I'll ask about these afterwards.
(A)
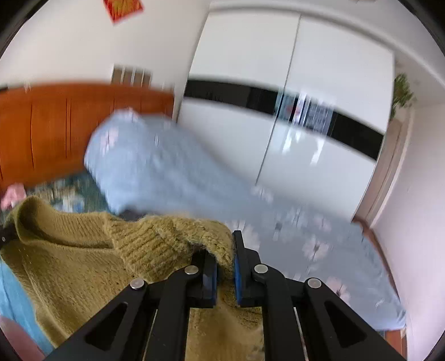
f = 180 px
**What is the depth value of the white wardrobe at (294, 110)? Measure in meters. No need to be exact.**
1.3

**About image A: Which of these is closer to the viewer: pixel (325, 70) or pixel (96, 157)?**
pixel (96, 157)

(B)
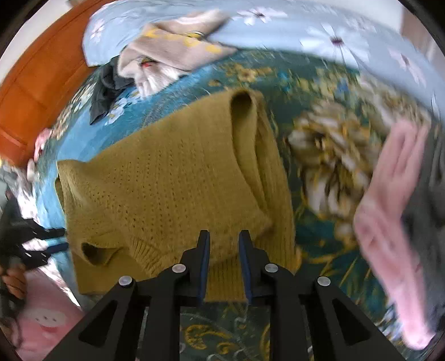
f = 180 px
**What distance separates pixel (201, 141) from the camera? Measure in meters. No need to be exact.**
0.2

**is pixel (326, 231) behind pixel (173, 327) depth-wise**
Yes.

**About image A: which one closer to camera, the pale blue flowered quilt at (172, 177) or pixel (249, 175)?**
pale blue flowered quilt at (172, 177)

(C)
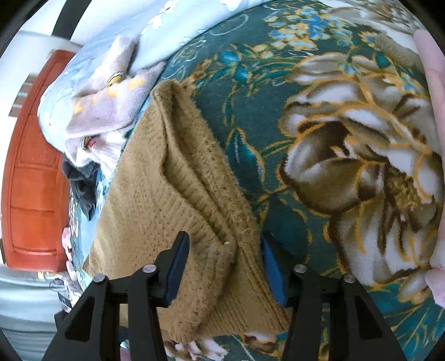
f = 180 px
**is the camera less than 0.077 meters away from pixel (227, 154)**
No.

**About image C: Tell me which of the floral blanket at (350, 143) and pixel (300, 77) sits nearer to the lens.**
floral blanket at (350, 143)

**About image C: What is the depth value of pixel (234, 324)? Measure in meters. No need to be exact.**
0.1

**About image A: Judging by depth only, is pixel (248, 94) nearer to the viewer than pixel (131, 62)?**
No.

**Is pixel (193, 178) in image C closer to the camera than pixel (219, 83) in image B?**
Yes.

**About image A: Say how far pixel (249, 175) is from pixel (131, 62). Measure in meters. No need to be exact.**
1.5

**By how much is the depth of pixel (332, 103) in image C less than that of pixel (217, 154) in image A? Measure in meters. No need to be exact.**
1.6

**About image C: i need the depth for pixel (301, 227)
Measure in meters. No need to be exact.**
0.1

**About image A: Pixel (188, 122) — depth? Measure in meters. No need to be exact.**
1.8

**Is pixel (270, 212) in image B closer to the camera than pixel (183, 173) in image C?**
No.

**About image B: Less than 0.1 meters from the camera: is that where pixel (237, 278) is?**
No.

